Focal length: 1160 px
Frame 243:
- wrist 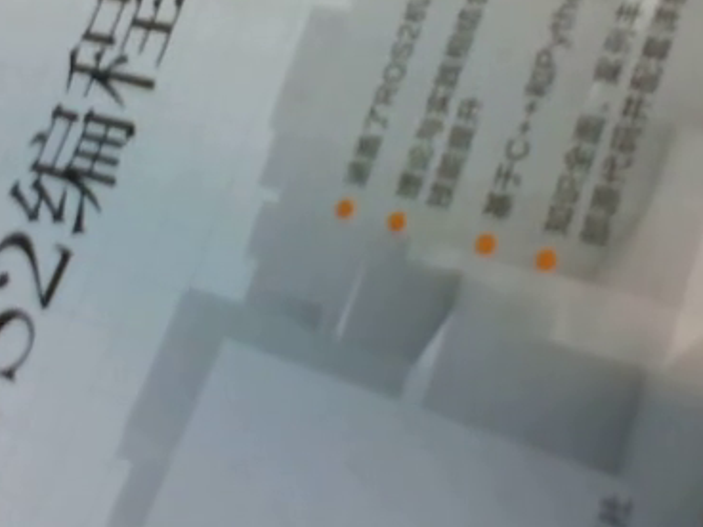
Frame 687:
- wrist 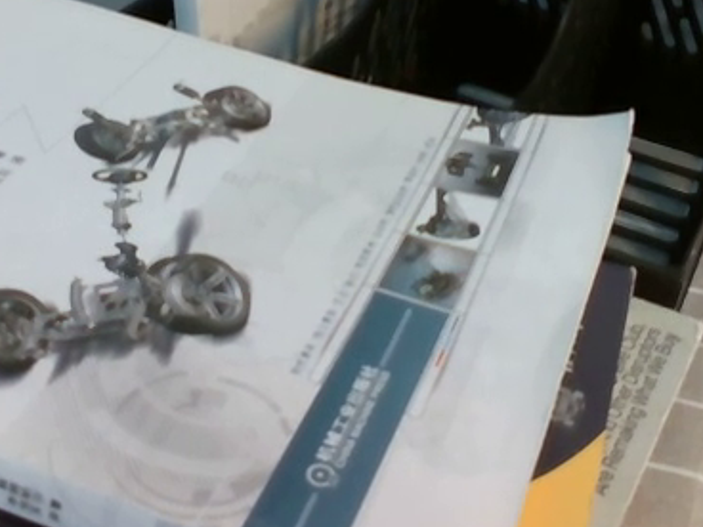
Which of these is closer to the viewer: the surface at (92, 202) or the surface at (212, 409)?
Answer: The surface at (212, 409).
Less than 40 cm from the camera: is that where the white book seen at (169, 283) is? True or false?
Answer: True.
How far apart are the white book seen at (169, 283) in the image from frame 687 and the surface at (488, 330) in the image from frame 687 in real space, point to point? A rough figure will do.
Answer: ~8 cm.
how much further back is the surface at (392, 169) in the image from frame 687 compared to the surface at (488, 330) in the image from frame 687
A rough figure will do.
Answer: ~5 cm.
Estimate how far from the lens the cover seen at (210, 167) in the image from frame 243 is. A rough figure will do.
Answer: ~17 cm.
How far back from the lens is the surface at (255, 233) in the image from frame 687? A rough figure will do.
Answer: ~32 cm.
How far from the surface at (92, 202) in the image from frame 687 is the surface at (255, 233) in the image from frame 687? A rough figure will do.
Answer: ~5 cm.
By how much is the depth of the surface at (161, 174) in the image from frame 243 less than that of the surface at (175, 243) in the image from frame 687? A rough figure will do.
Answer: 14 cm.
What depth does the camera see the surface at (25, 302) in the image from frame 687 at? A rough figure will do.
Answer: ~29 cm.
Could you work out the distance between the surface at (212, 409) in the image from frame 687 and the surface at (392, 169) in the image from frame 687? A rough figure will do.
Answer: ~11 cm.
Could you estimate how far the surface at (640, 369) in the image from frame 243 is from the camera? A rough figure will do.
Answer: ~14 cm.
